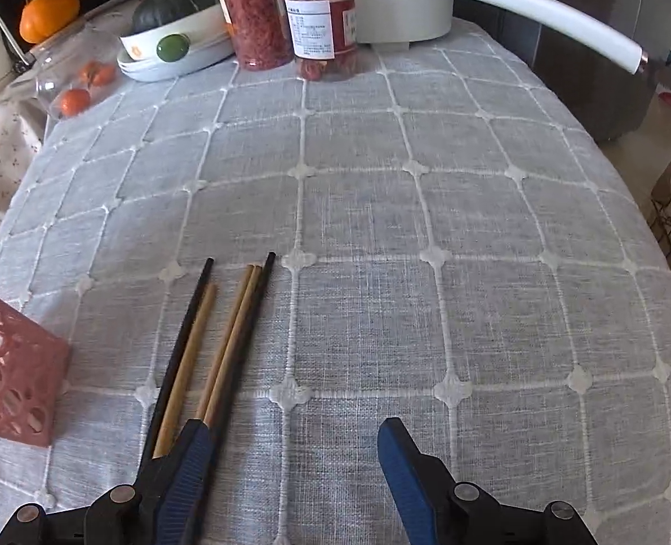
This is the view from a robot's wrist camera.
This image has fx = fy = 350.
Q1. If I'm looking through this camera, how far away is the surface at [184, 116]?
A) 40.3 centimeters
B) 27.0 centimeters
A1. B)

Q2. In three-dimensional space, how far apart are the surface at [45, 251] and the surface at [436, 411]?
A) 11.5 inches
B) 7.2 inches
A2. A)

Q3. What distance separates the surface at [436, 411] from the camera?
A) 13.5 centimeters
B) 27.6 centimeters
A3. A)

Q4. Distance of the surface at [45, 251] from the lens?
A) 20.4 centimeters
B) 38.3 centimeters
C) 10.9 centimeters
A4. A)

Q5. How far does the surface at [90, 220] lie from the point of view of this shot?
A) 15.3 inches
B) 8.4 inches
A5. B)

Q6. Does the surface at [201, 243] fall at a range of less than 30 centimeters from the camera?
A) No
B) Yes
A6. B)

